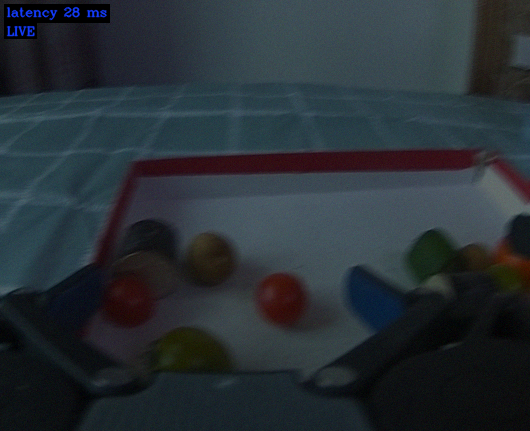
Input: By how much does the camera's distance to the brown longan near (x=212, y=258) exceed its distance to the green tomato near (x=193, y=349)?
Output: 5.9 centimeters
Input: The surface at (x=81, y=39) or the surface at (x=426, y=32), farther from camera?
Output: the surface at (x=81, y=39)
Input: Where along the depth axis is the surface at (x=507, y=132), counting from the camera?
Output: 47.4 centimeters
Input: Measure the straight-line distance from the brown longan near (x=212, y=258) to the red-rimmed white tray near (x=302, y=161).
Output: 12.6 centimeters
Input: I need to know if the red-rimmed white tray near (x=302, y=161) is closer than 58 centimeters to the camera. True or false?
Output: true
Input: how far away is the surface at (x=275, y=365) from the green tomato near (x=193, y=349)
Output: 4.7 centimeters
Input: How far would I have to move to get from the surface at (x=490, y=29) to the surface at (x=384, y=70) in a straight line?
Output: 35.9 centimeters
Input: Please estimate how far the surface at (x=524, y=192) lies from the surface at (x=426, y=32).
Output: 87.9 centimeters
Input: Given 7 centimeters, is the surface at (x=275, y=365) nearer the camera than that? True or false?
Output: false
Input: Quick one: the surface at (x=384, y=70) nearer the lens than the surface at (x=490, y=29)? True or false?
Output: false
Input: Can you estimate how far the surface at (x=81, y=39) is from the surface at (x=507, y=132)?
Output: 127.5 centimeters
